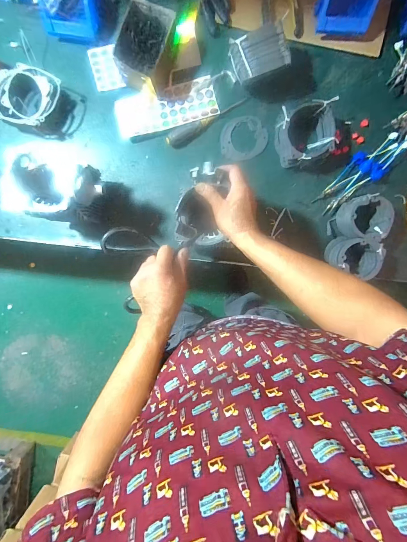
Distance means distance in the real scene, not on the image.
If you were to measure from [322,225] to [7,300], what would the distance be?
1.596 metres

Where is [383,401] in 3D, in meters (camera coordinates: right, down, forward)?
(0.130, 0.095, 0.193)

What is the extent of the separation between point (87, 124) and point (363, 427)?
0.801m

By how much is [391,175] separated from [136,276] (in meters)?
0.666

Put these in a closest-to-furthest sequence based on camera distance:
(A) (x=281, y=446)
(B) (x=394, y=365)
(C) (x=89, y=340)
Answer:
(A) (x=281, y=446) < (B) (x=394, y=365) < (C) (x=89, y=340)

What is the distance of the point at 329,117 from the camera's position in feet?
2.017

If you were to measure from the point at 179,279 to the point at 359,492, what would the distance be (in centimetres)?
36.4

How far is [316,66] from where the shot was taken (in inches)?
26.04

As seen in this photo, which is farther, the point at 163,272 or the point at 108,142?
the point at 108,142

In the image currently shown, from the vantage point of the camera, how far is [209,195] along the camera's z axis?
473 mm

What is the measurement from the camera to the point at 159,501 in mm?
190

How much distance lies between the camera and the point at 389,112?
0.651 m

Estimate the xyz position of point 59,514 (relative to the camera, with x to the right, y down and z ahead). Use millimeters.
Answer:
(-143, 242, 266)

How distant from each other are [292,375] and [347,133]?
26.25 inches

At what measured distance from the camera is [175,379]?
345 mm

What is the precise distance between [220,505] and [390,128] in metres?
0.828

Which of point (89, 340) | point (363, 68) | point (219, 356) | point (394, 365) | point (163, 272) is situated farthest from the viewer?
point (89, 340)

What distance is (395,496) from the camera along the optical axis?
141 millimetres

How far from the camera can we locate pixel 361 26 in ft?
1.975

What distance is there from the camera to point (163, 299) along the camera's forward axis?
0.451 metres

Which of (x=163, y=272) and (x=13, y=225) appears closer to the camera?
(x=163, y=272)

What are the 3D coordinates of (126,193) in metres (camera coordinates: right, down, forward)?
(-0.200, -0.200, 0.693)

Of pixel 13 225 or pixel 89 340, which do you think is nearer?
pixel 13 225
